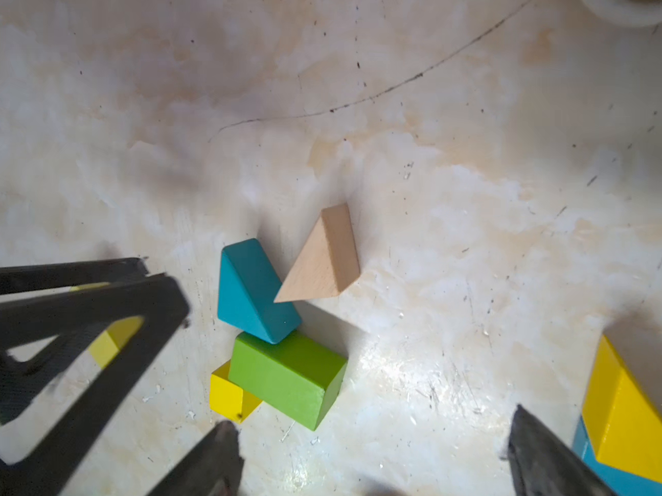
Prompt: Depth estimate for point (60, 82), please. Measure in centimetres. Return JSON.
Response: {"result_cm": 27.7}

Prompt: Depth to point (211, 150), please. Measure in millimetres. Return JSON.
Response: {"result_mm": 226}

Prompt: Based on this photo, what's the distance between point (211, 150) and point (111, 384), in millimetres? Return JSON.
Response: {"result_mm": 144}

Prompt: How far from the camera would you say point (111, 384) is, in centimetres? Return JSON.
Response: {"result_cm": 12.2}

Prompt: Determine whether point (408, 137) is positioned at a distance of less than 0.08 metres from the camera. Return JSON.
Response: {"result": false}

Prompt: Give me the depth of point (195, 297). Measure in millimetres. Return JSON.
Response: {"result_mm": 258}

